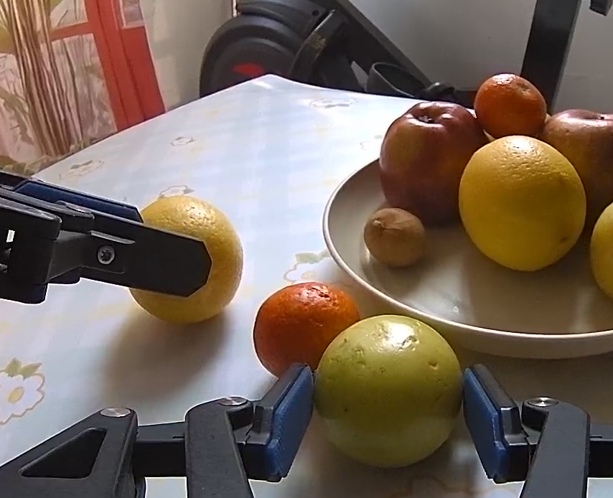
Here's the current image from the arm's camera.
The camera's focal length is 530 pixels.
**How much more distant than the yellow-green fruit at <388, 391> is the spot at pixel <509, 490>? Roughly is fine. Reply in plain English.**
Something like 2 cm.

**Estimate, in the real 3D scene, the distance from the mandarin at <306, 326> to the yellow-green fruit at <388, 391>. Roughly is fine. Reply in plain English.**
Estimated: 6 cm.

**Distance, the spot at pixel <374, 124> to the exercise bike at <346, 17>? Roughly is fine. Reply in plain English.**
Somewhere around 56 cm.

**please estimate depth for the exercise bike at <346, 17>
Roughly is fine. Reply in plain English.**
90 cm from the camera.

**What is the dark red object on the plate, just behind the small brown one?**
It is an apple.

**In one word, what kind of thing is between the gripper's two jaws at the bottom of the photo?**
Fruit

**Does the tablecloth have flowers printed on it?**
Yes, it does.

